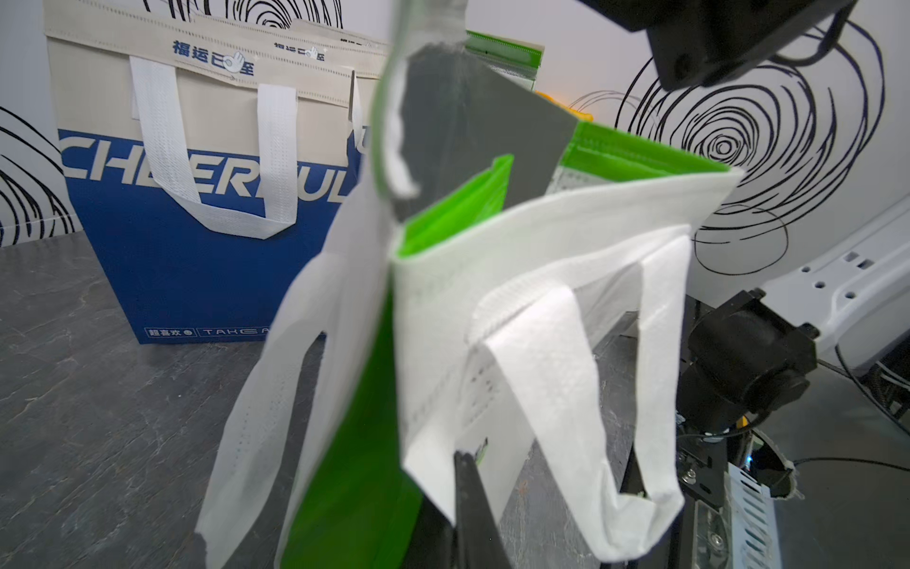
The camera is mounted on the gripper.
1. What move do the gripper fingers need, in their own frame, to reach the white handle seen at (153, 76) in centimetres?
21 cm left, 11 cm up and 20 cm forward
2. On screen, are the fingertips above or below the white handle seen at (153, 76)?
below
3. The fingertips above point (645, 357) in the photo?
no
